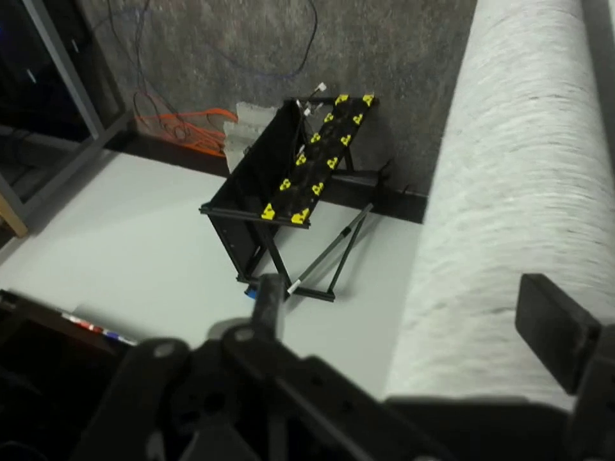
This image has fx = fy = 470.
(1) Could you estimate how far the surface at (389,187) is from the camera (m)?
Solution: 1.96 m
(2) Find the distance between the surface at (320,108) and the camera. (in m)
Solution: 1.76 m
(3) At what distance from the camera does the surface at (496,412) appear (m)?
Solution: 0.09 m
(4) Quick one: the surface at (172,177) or the surface at (399,292), which is farther out from the camera?
Solution: the surface at (172,177)
